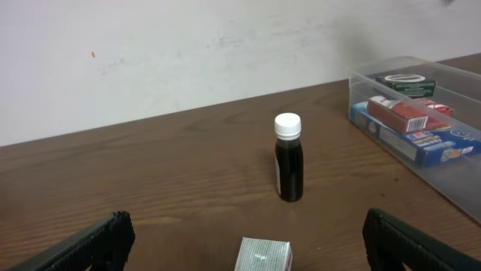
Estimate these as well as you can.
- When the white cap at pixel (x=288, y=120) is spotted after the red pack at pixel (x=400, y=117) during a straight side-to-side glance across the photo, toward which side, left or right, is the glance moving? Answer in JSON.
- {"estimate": "left"}
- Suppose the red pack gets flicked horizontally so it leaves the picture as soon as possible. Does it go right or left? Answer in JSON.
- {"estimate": "right"}
